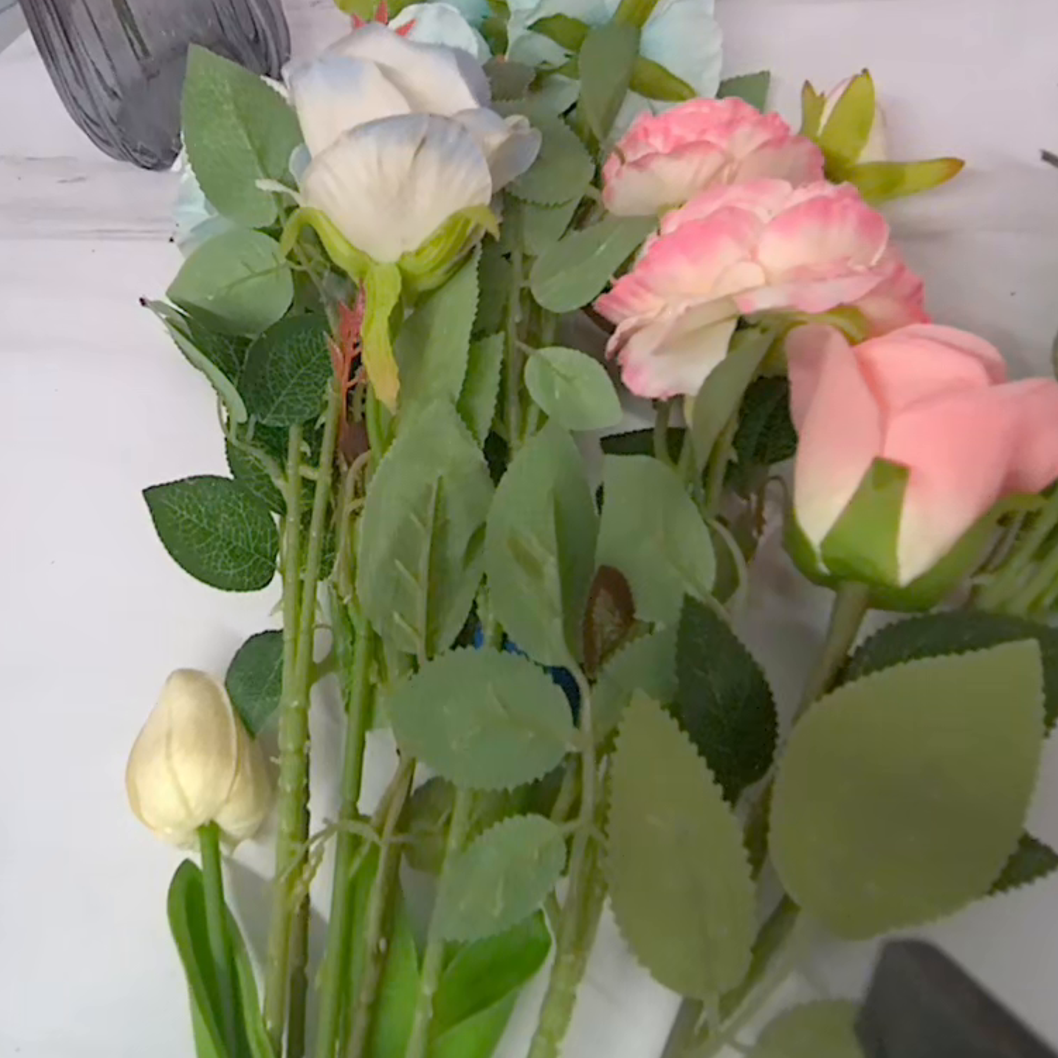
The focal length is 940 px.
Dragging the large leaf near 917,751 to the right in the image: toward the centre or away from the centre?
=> away from the centre
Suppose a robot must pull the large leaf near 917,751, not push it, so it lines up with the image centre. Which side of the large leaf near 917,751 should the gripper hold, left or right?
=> left
